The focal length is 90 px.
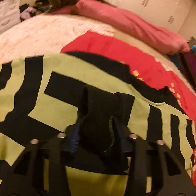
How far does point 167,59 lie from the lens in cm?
50.4

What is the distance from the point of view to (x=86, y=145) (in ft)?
0.343

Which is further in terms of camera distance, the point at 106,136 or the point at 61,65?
the point at 61,65

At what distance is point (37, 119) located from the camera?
0.326 feet

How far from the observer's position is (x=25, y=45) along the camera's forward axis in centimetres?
18.7

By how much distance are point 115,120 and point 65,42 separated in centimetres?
25.8

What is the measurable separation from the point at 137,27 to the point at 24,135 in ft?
2.281

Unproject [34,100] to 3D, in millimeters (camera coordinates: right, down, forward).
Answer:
(-92, 4, 112)

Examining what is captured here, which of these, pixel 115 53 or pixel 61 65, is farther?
pixel 115 53

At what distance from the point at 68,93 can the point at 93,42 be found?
0.161m

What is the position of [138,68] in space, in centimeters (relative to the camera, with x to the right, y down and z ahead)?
(11.5, -8.5, 23.7)

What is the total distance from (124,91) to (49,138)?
14.5cm

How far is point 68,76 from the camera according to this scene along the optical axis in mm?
144

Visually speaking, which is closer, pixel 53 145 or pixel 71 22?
pixel 53 145

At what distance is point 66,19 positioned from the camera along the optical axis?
1.294 ft

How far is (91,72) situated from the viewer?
0.161m

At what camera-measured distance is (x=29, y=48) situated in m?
0.184

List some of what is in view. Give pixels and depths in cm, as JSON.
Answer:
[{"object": "green-and-black shirt", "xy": [40, 96], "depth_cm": 11.7}, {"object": "pink duvet", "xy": [127, 22], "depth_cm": 42.5}, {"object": "red floral blanket", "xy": [127, 49], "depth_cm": 27.0}, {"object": "bed", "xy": [36, 34], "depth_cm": 23.1}]
